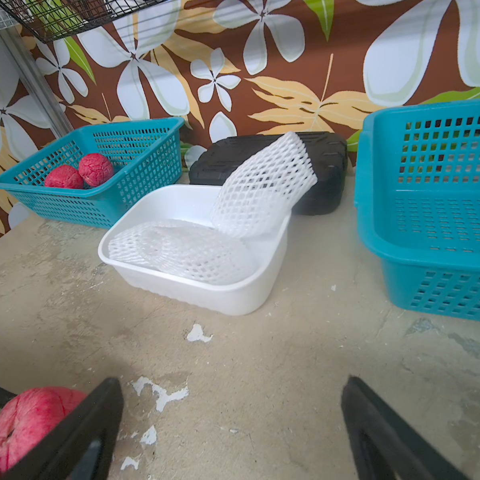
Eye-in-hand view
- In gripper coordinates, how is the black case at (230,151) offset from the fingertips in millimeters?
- 4 mm to the left / 6 mm up / 424 mm forward
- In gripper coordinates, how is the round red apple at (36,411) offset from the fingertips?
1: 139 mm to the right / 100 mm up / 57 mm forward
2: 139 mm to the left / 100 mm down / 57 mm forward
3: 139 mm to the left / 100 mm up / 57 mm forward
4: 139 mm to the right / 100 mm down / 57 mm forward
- 2
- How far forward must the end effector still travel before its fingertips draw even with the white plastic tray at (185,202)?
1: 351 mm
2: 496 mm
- 1
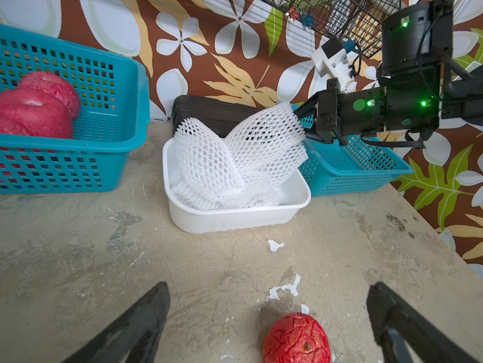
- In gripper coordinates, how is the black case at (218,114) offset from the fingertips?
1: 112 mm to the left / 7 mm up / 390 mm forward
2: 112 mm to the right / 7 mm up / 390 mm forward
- 1
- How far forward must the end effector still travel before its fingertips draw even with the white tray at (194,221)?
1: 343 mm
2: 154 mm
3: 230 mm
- 2
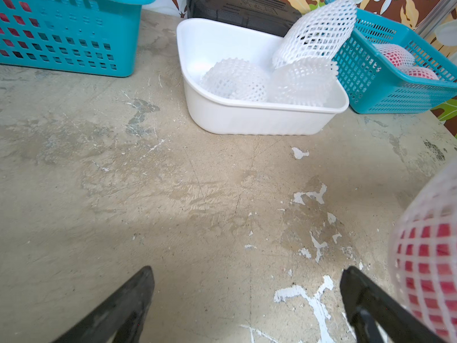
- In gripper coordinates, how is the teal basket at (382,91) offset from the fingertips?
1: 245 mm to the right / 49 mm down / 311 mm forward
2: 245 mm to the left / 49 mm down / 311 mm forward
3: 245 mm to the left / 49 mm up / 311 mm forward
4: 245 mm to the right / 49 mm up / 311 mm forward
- 4
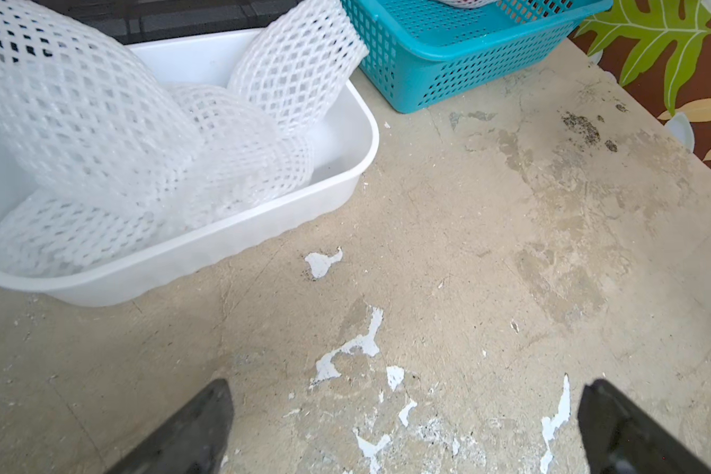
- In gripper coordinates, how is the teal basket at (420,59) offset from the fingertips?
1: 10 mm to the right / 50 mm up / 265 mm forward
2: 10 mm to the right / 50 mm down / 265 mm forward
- 1
